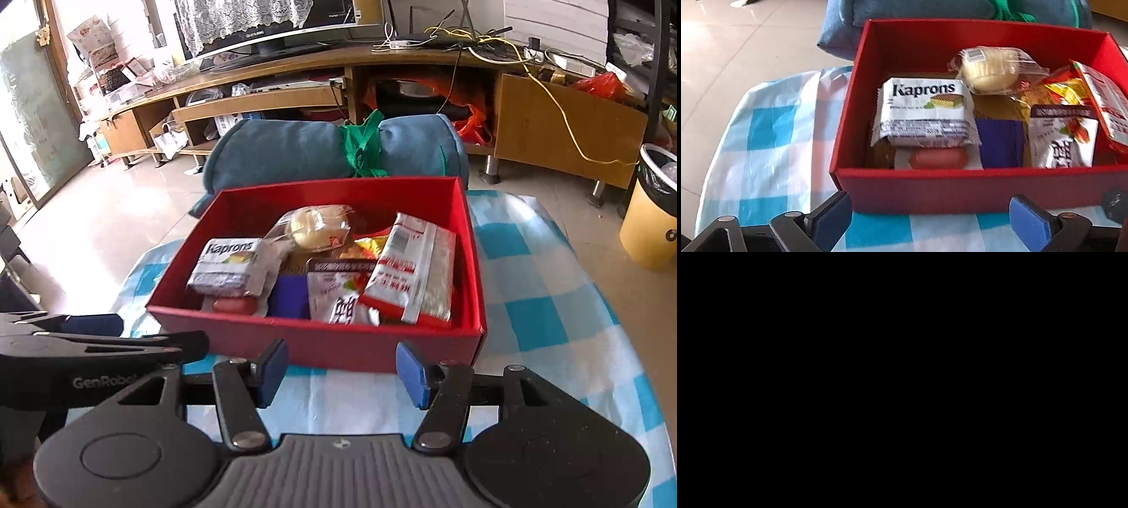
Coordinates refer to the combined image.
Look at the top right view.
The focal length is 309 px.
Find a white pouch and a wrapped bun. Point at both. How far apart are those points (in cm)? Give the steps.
White pouch: at (1061, 138), depth ~ 24.0 cm
Wrapped bun: at (991, 70), depth ~ 28.4 cm
Difference across the image ~ 8.1 cm
Depth difference = 28.4 - 24.0 = 4.4 cm
Distance = sqrt(difference across the image**2 + depth difference**2) = sqrt(8.1**2 + 4.4**2) = 9.2 cm
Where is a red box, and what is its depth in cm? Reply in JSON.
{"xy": [1000, 190], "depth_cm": 21.7}
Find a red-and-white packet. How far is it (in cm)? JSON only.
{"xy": [1114, 109], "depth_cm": 23.4}
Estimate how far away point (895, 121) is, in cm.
23.1
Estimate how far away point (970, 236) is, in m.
0.24
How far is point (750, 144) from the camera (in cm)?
28.7
